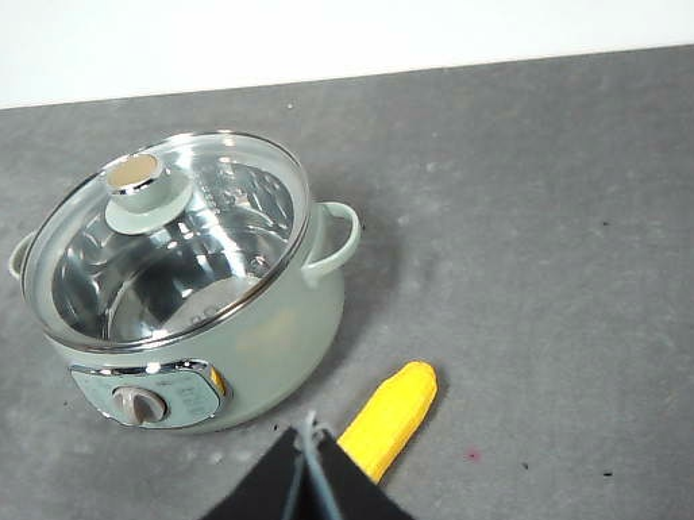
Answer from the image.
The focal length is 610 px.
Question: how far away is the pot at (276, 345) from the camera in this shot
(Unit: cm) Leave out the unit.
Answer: 45.0

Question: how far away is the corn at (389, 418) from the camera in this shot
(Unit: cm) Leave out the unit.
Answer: 44.3

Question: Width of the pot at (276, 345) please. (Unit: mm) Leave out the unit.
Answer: 222

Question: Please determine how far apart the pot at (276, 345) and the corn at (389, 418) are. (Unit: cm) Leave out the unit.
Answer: 9.9

